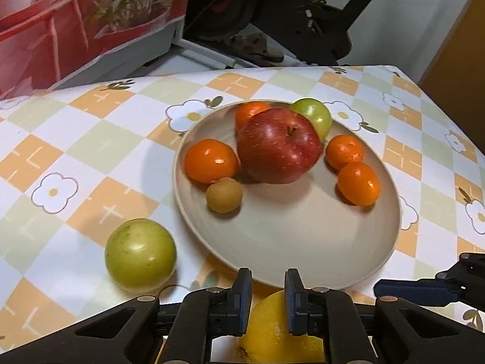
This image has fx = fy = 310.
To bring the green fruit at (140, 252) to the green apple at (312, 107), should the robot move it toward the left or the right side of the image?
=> right
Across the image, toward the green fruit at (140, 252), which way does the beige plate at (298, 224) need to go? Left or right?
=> left
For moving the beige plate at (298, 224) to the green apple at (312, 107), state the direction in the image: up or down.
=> up
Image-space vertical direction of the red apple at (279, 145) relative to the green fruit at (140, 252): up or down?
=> up
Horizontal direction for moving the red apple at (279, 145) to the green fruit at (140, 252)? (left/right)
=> left
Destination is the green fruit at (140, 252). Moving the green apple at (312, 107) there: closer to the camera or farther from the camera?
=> closer
